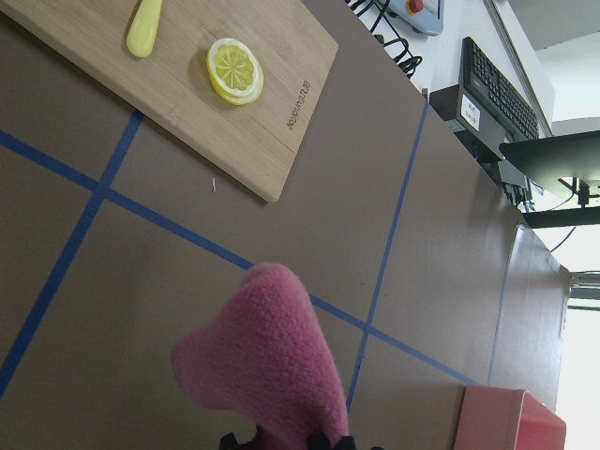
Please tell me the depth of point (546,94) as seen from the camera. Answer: 147.0 cm
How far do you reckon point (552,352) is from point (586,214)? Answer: 36.2 cm
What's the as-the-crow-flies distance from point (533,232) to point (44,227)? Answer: 102.6 cm
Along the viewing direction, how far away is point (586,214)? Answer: 96.1 cm
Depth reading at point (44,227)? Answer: 34.3 cm
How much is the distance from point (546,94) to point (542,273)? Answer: 73.6 cm
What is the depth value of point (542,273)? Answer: 106.2 cm
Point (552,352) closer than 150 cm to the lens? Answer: yes
